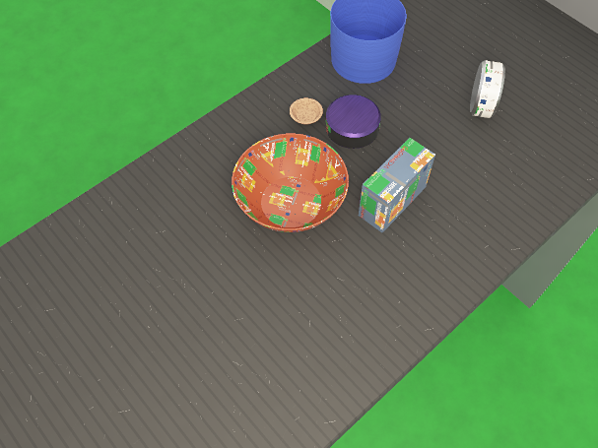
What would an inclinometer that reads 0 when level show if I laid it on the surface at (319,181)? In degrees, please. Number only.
51

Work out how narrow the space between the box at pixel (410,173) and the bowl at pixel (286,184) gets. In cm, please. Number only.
1.9

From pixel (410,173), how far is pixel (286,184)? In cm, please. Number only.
19.2

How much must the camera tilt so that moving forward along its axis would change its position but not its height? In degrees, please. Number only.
60

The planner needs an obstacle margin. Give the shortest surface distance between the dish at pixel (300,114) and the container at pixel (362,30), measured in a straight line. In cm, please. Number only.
7.7

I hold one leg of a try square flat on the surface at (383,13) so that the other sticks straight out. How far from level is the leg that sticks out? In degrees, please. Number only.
2

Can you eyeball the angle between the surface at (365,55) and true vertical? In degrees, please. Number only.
2

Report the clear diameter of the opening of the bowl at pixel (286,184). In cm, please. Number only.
15.8

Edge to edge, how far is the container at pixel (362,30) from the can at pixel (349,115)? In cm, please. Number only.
5.3

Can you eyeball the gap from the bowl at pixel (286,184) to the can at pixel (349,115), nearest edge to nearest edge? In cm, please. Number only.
5.3

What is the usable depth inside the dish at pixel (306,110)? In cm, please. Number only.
1.0

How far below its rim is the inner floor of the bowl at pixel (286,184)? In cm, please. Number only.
5.7

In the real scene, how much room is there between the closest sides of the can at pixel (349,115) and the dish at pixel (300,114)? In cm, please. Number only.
0.8

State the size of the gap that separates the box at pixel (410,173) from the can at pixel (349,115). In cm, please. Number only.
6.8

